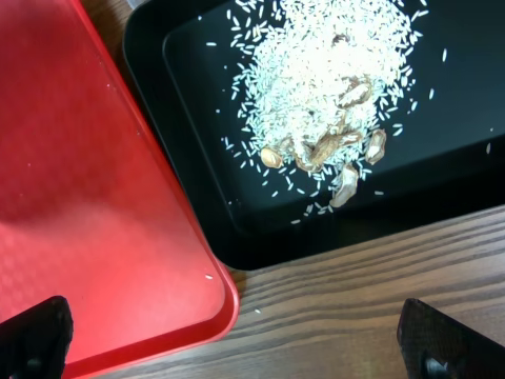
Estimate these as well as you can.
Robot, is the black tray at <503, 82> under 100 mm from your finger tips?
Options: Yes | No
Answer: No
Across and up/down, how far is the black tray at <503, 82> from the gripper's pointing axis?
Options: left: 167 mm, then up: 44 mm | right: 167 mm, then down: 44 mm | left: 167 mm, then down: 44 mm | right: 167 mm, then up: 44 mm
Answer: right: 167 mm, then up: 44 mm
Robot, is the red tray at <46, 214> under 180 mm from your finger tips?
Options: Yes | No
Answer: No
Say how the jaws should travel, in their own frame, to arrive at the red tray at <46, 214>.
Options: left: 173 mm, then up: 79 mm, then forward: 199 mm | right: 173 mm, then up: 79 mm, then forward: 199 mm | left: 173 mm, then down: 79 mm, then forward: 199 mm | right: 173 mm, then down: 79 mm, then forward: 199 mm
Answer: left: 173 mm, then down: 79 mm, then forward: 199 mm
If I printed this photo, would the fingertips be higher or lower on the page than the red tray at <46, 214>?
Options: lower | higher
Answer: lower
